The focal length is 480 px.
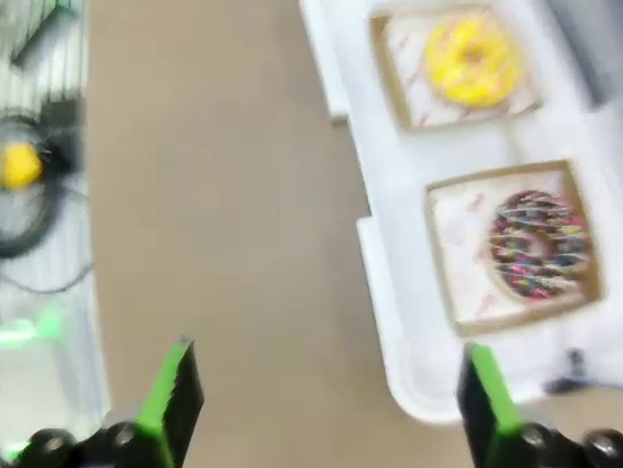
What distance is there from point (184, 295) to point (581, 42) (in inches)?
18.99

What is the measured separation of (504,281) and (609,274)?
11.1cm

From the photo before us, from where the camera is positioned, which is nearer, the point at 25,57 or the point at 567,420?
the point at 567,420

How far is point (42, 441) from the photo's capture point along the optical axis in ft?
0.284

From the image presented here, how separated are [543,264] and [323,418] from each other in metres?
0.226

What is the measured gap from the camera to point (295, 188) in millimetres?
431

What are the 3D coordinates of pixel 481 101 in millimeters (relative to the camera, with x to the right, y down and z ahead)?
(155, -119, 403)

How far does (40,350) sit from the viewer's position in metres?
0.526

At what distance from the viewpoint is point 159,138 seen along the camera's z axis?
45.1 cm

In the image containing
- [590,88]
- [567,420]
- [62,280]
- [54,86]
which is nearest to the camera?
[567,420]

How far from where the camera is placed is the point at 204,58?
46.5 centimetres

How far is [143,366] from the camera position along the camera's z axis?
411 mm

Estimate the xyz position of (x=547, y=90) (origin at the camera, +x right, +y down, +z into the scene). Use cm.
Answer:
(23.7, -14.2, 42.2)

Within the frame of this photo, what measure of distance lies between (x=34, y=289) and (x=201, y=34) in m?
0.407

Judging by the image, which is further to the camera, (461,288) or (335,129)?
(335,129)

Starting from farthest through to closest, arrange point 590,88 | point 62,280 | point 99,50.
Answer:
point 62,280
point 99,50
point 590,88

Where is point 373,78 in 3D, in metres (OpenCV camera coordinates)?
(0.060, -0.148, 0.435)

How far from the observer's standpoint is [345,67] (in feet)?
1.436

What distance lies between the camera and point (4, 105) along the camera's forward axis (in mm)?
643

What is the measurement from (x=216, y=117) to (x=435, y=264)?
9.79 inches

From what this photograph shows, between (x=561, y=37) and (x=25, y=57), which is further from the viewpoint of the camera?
(x=25, y=57)

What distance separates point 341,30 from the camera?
0.445 metres

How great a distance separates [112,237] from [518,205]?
372 millimetres
